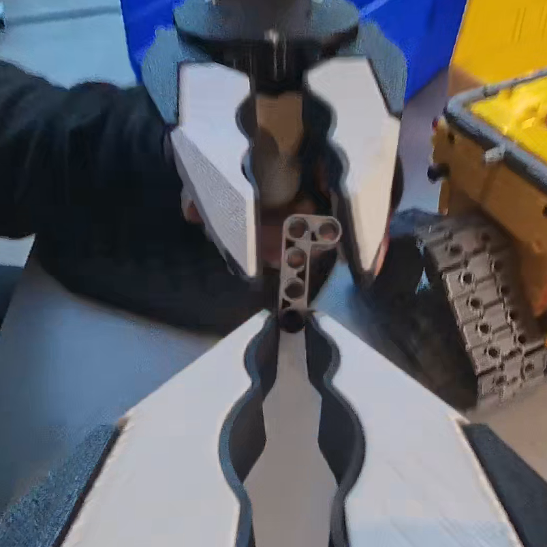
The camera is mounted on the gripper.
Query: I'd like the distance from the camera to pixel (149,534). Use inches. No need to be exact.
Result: Roughly 3 in.
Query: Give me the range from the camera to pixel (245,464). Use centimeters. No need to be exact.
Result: The depth is 10 cm.
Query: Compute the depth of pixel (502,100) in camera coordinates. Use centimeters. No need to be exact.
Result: It's roughly 26 cm from the lens.
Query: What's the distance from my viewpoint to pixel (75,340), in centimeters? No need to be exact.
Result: 33 cm, roughly.
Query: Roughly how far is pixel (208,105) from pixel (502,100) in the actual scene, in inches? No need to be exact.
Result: About 5 in apart.
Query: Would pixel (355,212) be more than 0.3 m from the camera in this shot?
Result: nope
